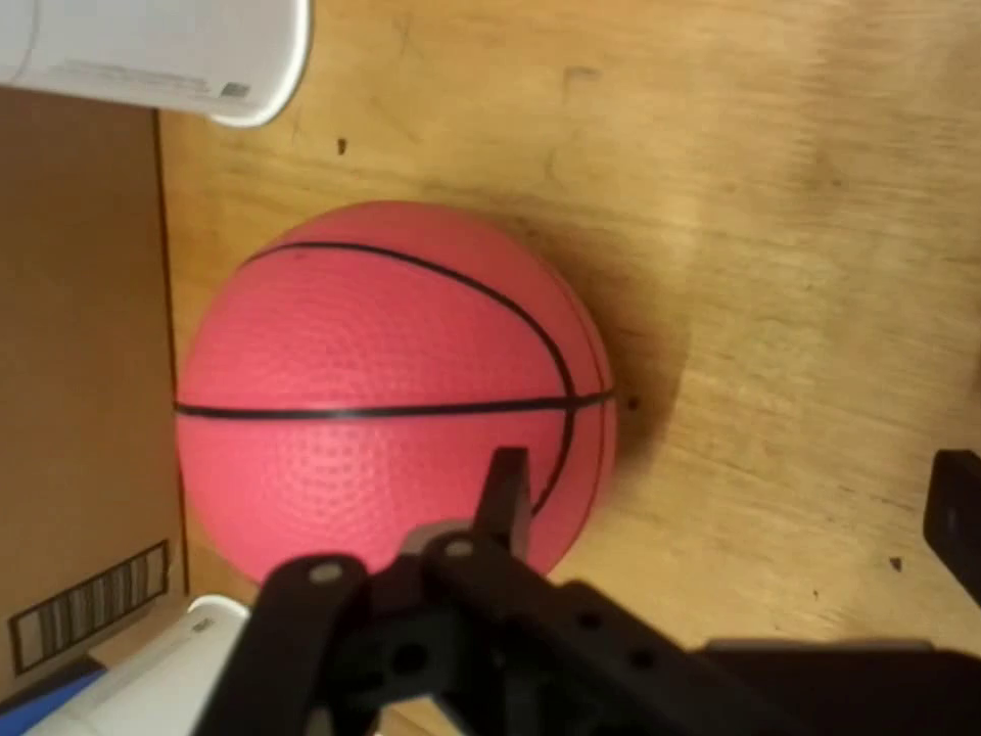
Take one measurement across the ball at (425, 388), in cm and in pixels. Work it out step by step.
Physical size ≈ 11.3 cm
Edges: (178, 400), (613, 380)
Apparent size = √((613 − 178)² + (400 − 380)²) = 435 px
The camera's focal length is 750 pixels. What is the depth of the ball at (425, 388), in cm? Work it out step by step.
Depth = focal length × physical size ÷ apparent size = 750 × 11.3 ÷ 435 = 19.5 cm
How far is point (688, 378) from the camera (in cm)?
24.0
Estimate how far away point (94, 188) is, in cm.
30.3
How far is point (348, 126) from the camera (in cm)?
27.5
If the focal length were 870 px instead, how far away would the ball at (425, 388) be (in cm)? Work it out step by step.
Depth = focal length × physical size ÷ apparent size = 870 × 11.3 ÷ 435 = 22.6 cm
